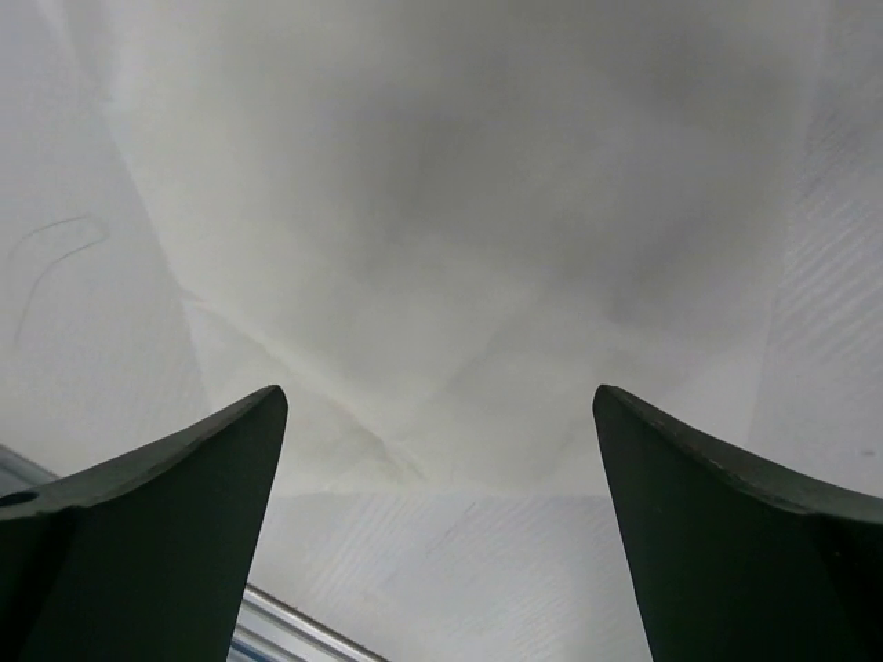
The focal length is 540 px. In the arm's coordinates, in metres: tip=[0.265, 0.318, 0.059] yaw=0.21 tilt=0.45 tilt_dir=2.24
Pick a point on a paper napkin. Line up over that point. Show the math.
Paper napkin: pixel (455, 248)
Going straight down, the gripper lands at: (467, 329)
Gap right in the picture ≈ -0.004 m
Gap up in the picture ≈ 0.028 m
Picture right, in the arm's axes = (cos(yaw), sin(yaw)) = (cos(0.21), sin(0.21)) = (0.978, 0.208)
Picture up, in the arm's axes = (-sin(yaw), cos(yaw)) = (-0.208, 0.978)
Move = gap right × picture right + gap up × picture up = -0.004 × (0.978, 0.208) + 0.028 × (-0.208, 0.978) = (-0.010, 0.027) m
Target = tip + move = (0.265, 0.318) + (-0.010, 0.027) = (0.255, 0.345) m
Length of the move = √((-0.010)² + 0.027²) = 0.029 m
Lined up to begin with (within 0.02 m)? 0.029 ≥ 0.02, so no
